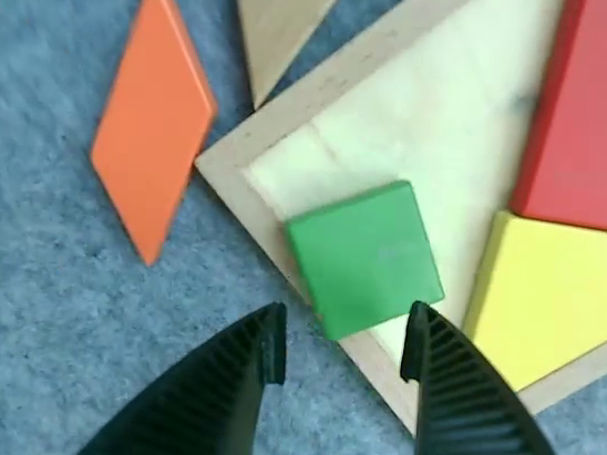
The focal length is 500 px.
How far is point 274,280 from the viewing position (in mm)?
149

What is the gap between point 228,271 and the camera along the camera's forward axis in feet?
0.489

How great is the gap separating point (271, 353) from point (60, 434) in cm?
9.9

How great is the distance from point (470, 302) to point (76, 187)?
118 millimetres

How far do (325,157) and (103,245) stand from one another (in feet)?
0.227

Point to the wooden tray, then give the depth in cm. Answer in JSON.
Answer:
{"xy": [340, 75], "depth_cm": 12.3}

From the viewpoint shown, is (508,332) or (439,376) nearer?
(439,376)

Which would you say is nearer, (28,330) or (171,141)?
(171,141)

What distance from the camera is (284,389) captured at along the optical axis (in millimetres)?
160

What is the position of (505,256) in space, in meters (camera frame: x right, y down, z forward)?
(0.055, 0.008, 0.134)

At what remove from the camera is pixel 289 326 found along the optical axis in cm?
15.4

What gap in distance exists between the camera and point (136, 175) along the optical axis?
0.133 metres

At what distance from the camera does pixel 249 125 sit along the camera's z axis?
12.7 cm

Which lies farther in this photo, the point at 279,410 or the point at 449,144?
the point at 279,410

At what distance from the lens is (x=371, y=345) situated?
0.144 metres

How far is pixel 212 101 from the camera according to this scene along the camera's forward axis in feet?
0.423

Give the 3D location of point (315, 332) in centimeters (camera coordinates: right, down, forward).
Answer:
(0.4, 3.2, 15.4)

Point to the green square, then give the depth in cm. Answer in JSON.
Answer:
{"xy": [366, 257], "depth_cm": 13.0}

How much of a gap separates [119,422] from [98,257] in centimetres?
7.5
